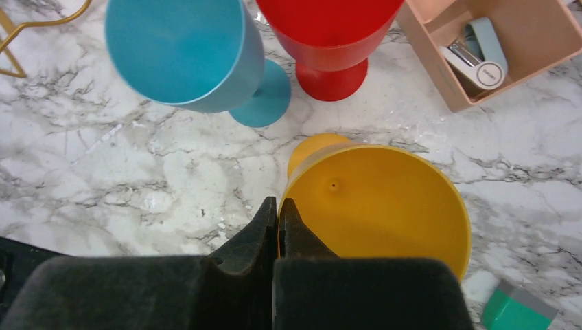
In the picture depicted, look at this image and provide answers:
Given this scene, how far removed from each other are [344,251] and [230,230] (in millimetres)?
191

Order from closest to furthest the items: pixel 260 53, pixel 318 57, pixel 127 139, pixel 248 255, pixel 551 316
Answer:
pixel 248 255 < pixel 318 57 < pixel 260 53 < pixel 551 316 < pixel 127 139

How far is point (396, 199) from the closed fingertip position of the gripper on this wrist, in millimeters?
62

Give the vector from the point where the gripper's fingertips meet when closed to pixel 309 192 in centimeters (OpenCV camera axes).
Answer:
(1.5, -0.4, 2.4)

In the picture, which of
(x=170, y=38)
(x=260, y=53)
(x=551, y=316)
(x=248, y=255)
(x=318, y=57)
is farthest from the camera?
(x=551, y=316)

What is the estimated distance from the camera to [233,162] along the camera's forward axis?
1.082 ft

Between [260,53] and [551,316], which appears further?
[551,316]

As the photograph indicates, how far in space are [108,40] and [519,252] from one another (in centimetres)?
38.0

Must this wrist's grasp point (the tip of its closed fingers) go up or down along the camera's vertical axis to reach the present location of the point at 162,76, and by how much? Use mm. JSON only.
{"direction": "up", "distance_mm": 80}

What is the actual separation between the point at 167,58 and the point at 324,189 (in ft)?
0.47

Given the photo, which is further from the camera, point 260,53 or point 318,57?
point 260,53

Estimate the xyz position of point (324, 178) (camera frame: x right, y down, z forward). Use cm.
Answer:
(1.9, 0.7, 17.6)

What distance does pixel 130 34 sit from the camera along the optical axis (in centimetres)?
17.9

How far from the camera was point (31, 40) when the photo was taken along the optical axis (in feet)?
1.20

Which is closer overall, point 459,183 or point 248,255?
point 248,255

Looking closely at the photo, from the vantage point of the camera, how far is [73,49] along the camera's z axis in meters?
0.36

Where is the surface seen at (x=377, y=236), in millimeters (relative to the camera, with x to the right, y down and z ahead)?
(48, 40, 169)

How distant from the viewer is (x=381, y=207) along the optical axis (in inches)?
6.58

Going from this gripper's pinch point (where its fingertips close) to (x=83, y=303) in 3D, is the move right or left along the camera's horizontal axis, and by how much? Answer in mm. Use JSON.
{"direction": "left", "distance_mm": 17}

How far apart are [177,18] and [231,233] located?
0.719ft

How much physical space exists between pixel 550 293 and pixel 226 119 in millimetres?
368

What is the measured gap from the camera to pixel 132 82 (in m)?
0.17

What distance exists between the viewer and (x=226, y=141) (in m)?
0.33

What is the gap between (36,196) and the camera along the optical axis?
37.1 cm

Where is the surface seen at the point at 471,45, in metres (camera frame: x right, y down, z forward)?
(0.168, -0.114, 0.277)

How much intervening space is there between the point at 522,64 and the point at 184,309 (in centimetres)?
32.3

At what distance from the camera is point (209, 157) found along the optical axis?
33.4cm
